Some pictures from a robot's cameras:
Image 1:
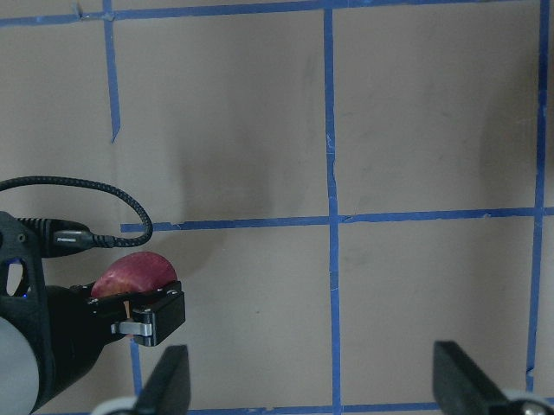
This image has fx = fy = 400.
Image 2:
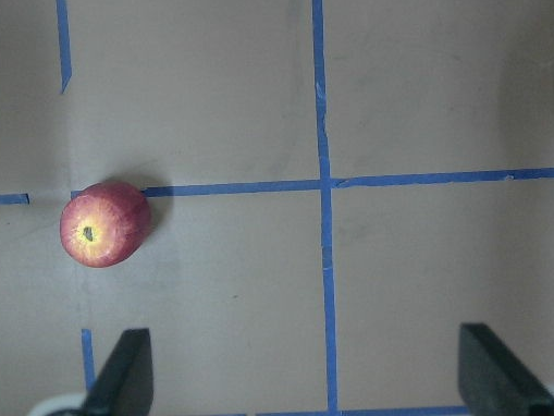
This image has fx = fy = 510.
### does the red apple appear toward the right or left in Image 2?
left

